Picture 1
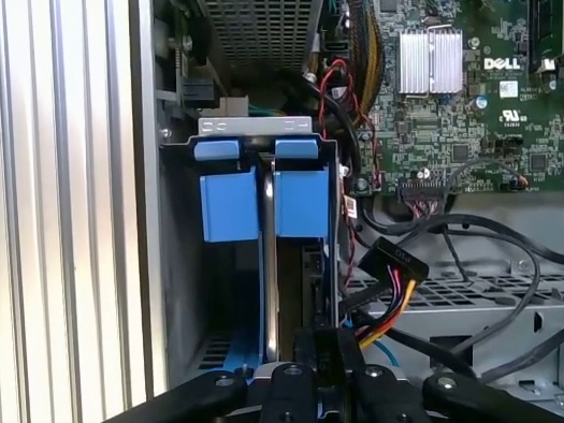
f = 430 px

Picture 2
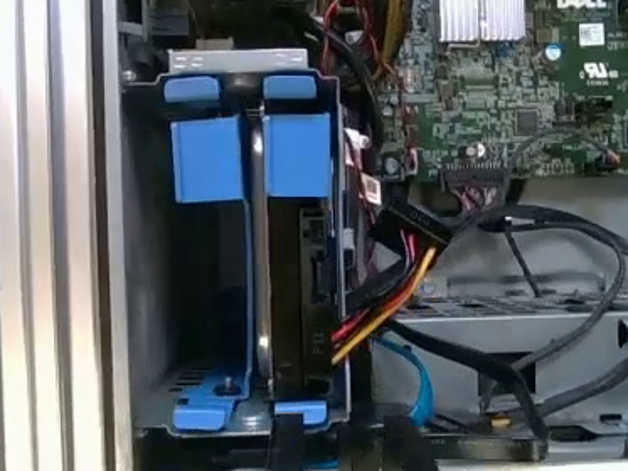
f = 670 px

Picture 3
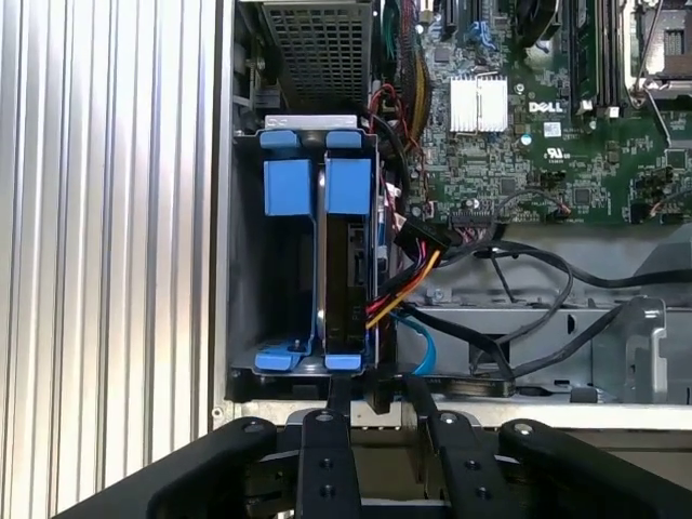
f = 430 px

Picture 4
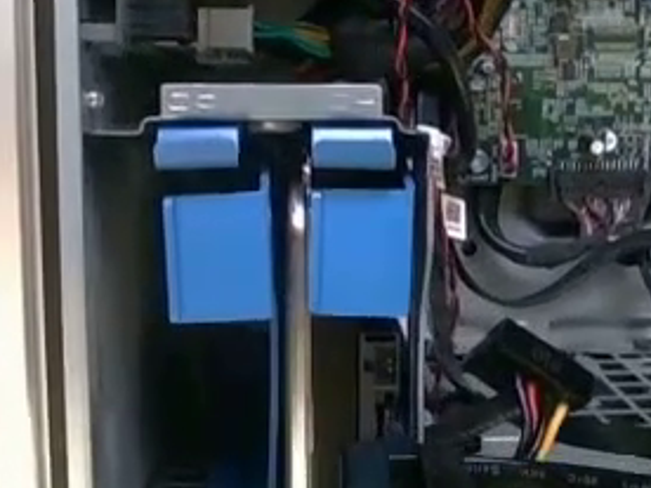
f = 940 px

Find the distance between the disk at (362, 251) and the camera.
190 mm

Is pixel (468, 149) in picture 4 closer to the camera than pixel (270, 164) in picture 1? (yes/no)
No

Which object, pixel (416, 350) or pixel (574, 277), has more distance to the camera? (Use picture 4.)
Pixel (574, 277)

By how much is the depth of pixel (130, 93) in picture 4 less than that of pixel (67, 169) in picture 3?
172 mm

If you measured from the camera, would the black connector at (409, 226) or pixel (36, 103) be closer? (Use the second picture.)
The black connector at (409, 226)

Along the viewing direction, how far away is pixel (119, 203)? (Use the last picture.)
202 mm

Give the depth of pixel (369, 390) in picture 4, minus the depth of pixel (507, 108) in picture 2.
-152 mm

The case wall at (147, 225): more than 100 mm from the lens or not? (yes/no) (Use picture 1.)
Yes

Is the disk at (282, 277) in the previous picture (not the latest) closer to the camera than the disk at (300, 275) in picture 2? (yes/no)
No

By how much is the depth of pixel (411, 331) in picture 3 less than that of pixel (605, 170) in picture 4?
82 mm

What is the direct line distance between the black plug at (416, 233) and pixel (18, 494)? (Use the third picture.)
411 mm

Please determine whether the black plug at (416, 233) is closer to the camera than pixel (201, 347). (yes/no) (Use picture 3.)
Yes

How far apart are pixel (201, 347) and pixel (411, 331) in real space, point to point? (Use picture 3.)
204 mm

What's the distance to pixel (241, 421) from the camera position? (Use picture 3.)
115 mm

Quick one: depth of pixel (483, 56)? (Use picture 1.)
299 mm

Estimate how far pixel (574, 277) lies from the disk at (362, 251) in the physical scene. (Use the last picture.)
169 mm

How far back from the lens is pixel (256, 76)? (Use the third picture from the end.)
215 mm

